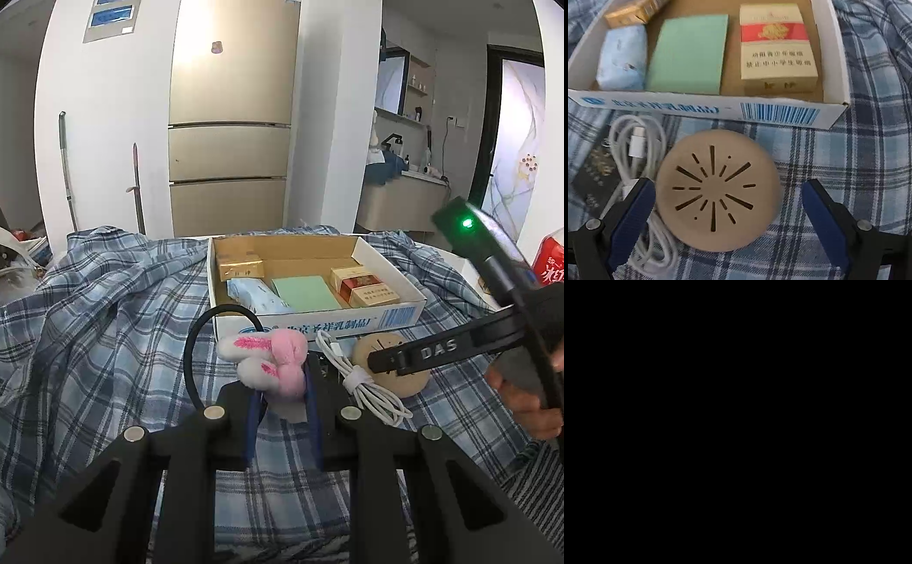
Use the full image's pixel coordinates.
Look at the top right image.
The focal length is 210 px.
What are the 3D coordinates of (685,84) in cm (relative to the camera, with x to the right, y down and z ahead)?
(-4.5, -4.5, 16.6)

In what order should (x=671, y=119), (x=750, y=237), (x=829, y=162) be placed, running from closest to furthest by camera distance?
(x=750, y=237) → (x=829, y=162) → (x=671, y=119)

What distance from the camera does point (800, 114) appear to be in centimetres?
12.8

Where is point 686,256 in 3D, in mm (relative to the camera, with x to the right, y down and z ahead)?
(-36, 82, 129)

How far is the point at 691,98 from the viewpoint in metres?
0.125

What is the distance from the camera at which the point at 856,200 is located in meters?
0.130

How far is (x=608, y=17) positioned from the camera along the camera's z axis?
0.170m

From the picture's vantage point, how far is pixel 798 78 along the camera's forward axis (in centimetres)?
13.9

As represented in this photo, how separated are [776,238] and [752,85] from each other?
107 millimetres

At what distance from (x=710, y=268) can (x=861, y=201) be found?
114mm

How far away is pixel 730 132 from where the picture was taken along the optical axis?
140 mm

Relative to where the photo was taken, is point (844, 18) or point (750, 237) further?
point (844, 18)

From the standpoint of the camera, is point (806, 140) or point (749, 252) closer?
point (749, 252)

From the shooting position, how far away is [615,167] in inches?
5.20

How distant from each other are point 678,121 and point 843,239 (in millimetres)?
140

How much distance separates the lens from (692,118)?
16.2cm

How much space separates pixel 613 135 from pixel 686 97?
0.197 feet
